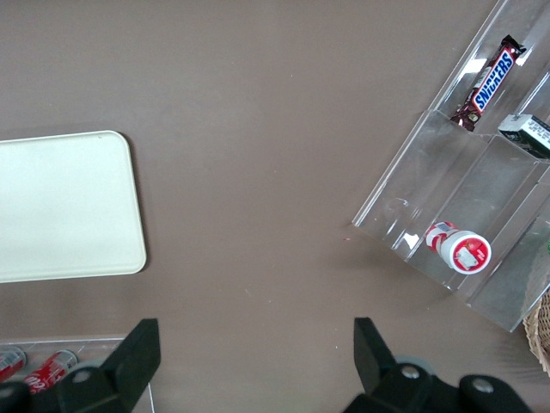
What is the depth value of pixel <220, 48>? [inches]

22.1

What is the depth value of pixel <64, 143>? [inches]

23.8

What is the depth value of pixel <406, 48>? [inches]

21.4

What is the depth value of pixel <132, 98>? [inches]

23.0

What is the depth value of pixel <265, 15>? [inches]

21.6

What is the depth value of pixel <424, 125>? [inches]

21.8

